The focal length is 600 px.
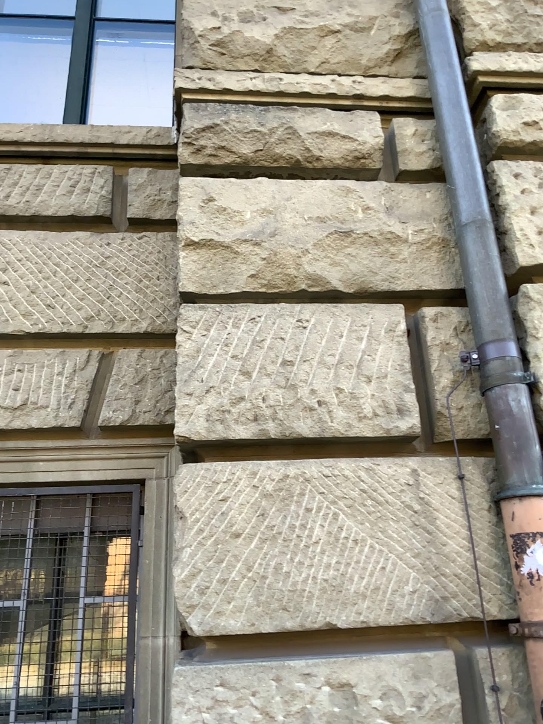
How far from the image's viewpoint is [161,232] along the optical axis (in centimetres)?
242

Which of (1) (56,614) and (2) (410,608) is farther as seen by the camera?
(1) (56,614)

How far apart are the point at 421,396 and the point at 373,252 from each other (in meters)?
0.52

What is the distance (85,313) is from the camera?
2.24m

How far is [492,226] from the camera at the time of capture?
1972mm

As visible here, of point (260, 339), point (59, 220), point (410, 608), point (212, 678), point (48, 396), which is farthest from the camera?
point (59, 220)

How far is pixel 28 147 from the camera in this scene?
2.52 metres

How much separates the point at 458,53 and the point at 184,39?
107 cm

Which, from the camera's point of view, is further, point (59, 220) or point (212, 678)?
point (59, 220)

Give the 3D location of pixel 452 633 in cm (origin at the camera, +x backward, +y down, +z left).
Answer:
(-166, 77, -51)

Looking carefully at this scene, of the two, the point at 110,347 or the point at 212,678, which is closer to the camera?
the point at 212,678

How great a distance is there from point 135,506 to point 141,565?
210 mm

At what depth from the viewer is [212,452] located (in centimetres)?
180

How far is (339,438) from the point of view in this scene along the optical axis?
180 centimetres

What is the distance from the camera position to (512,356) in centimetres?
175

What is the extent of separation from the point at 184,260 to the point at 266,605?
1.08 meters

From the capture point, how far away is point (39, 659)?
211cm

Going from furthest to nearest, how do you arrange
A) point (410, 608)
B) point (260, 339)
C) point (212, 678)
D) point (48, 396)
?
point (48, 396) > point (260, 339) > point (410, 608) > point (212, 678)

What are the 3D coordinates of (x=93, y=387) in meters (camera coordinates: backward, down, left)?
(-2.14, 0.12, 0.63)

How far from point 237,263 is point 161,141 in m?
0.91

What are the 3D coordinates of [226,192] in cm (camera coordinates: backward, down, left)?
(-207, -56, 15)

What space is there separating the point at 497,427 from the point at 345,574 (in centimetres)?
60

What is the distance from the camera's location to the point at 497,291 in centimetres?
184
